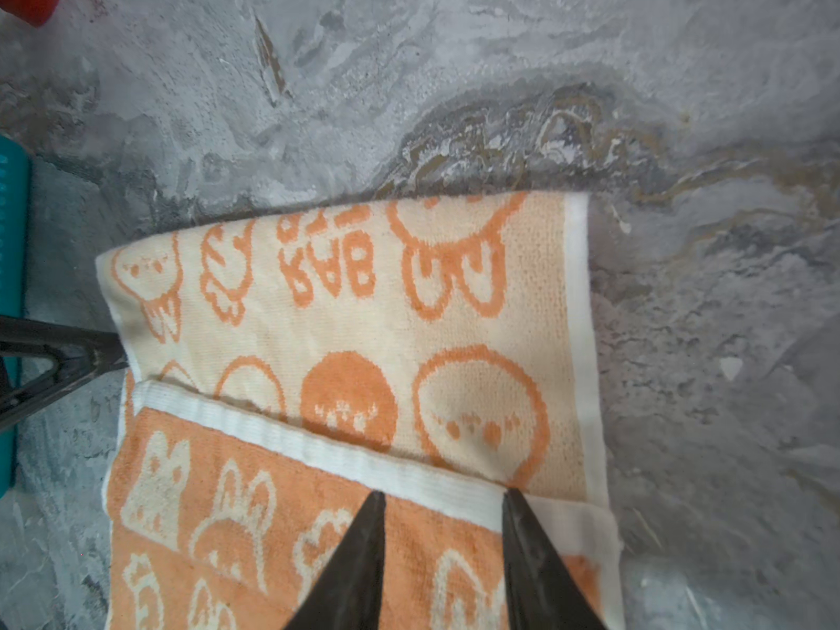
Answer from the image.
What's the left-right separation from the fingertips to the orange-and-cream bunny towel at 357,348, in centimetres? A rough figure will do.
It's 3 cm to the left.

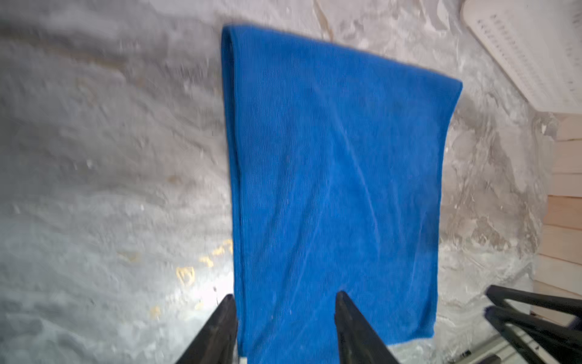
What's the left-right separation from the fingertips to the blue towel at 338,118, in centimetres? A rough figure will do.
It's 6 cm to the right.

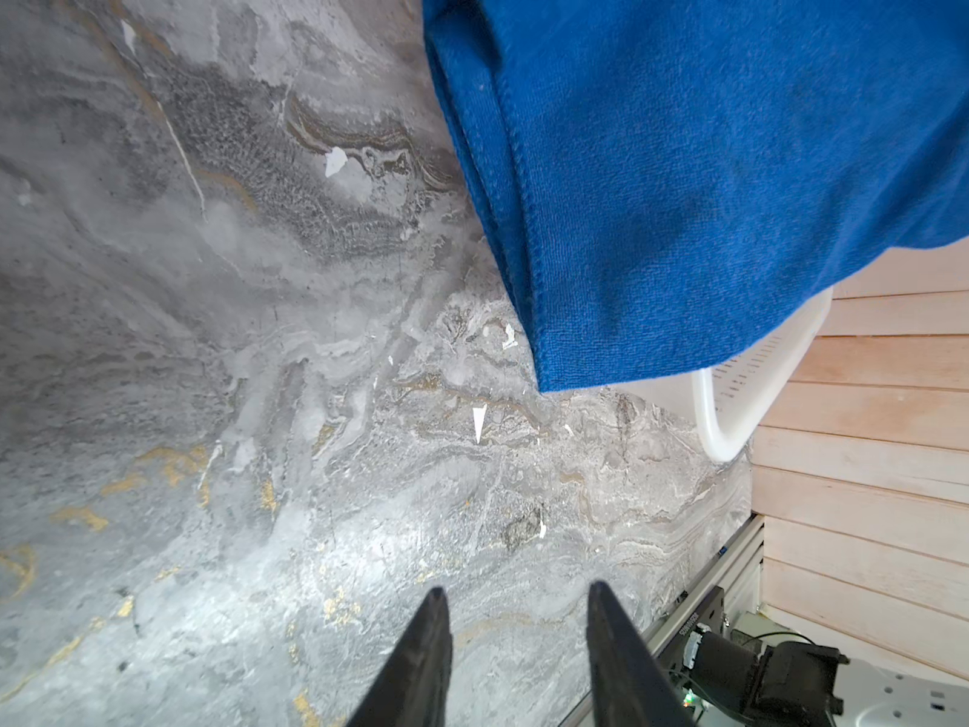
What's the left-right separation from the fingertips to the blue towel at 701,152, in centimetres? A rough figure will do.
It's 7 cm to the right.

